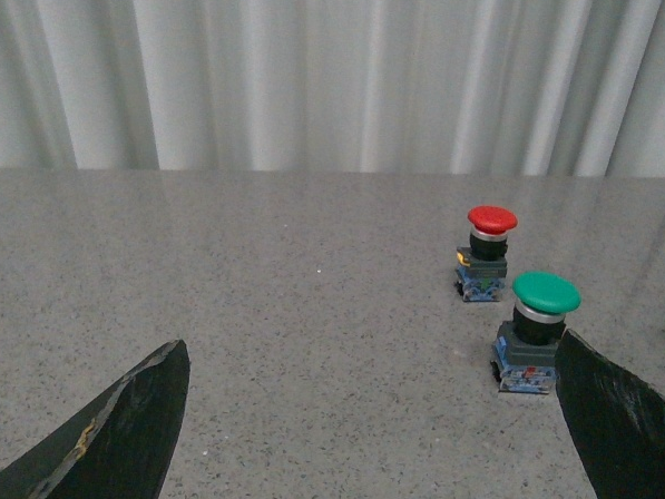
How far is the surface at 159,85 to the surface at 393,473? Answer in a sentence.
Taking depth into account, the surface at 159,85 and the surface at 393,473 are 57.8 centimeters apart.
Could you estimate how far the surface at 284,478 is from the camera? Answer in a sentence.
The estimated depth of the surface at 284,478 from the camera is 23.5 centimeters.
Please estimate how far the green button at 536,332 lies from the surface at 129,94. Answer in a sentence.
The estimated distance from the surface at 129,94 to the green button at 536,332 is 63.5 centimeters.
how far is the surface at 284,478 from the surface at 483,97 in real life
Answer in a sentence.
The distance from the surface at 483,97 to the surface at 284,478 is 57.2 centimeters.
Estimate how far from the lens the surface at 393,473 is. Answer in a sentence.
From the look of it, the surface at 393,473 is 24.0 centimeters from the camera.
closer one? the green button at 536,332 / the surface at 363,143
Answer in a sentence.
The green button at 536,332 and the surface at 363,143 differ in depth, and the closer of them is the green button at 536,332.
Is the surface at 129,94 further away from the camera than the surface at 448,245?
yes
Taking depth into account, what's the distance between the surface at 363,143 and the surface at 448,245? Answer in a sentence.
The distance separating the surface at 363,143 and the surface at 448,245 is roughly 24.7 centimeters.
